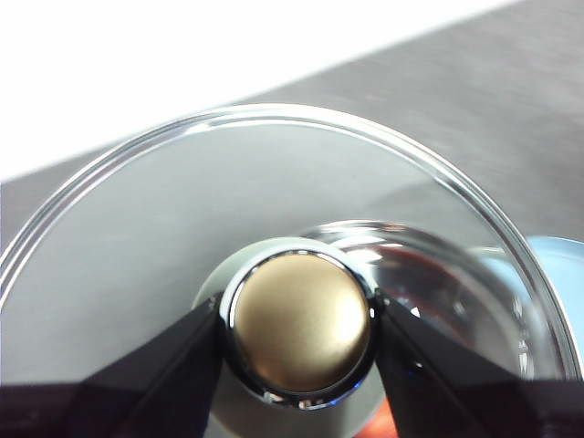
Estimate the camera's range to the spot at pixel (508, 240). 190 millimetres
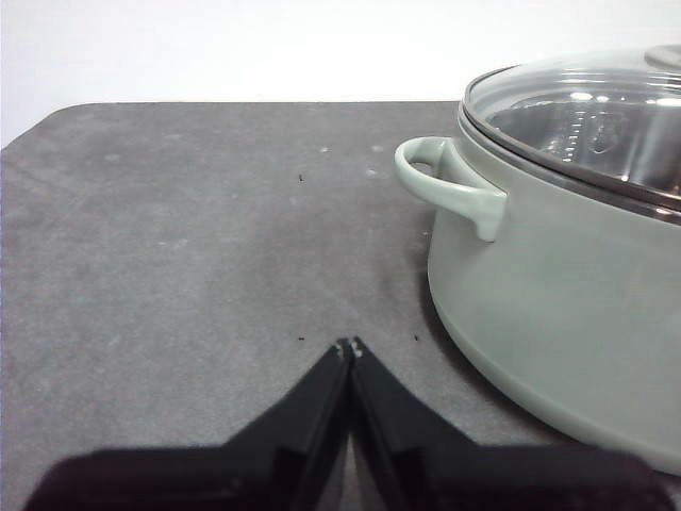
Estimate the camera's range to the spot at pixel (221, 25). 664 millimetres
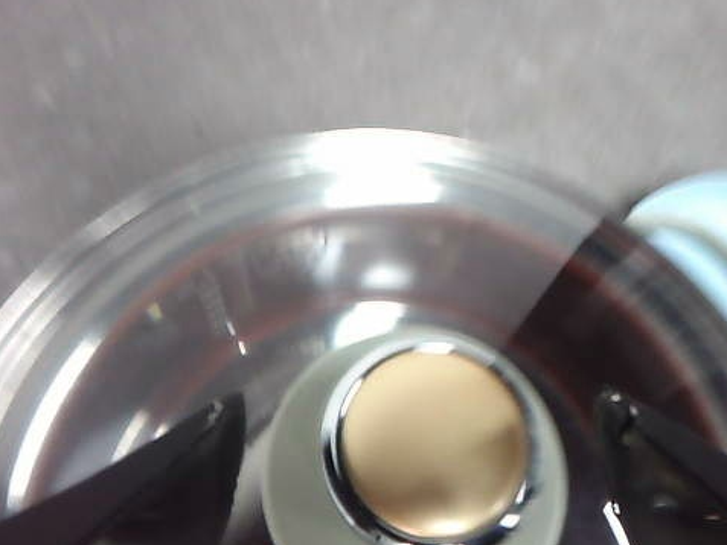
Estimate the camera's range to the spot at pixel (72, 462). 221 millimetres
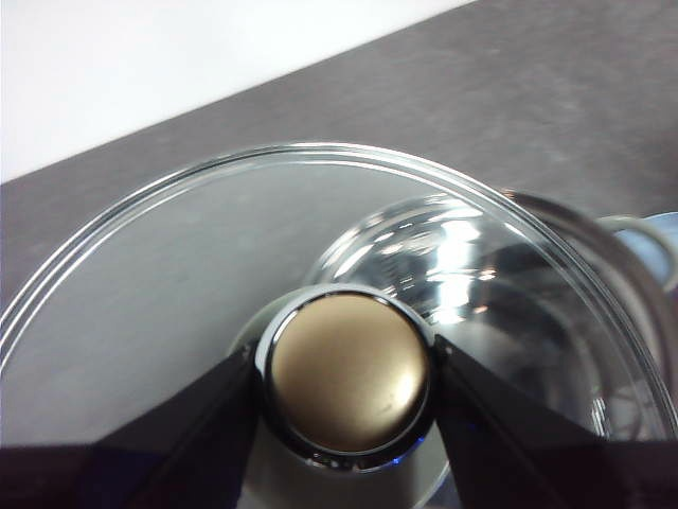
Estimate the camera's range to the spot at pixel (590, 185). 528 millimetres
